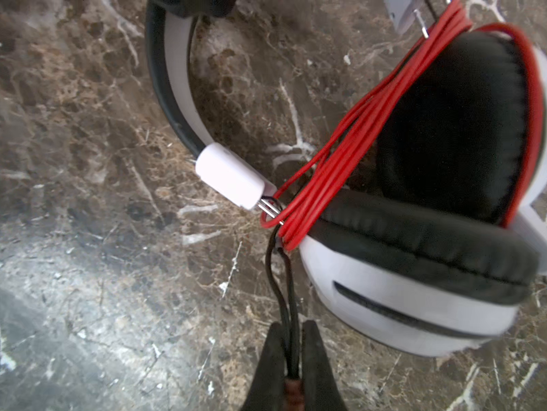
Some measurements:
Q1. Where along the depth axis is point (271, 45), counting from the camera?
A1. 162 millimetres

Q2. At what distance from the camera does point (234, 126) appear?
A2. 156 millimetres

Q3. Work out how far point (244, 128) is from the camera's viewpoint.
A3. 157 millimetres

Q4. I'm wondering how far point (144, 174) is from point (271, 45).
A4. 117 millimetres

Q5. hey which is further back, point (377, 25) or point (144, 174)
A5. Point (377, 25)

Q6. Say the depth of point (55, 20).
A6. 142 millimetres

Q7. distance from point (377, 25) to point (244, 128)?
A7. 135 millimetres

